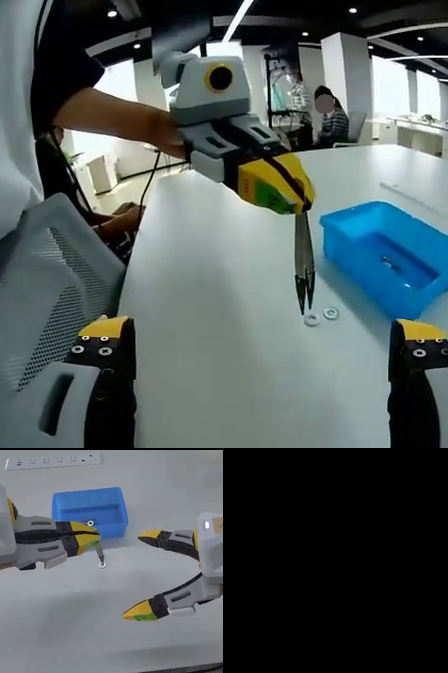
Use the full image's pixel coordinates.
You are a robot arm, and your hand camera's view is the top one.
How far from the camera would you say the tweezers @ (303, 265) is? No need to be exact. Around 15 centimetres.
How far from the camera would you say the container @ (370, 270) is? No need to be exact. Around 18 centimetres.
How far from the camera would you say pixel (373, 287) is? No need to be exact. Around 18 centimetres.
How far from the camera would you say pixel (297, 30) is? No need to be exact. Around 290 centimetres.
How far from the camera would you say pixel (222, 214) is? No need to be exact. Around 44 centimetres.
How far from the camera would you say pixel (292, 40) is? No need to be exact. Around 137 centimetres.
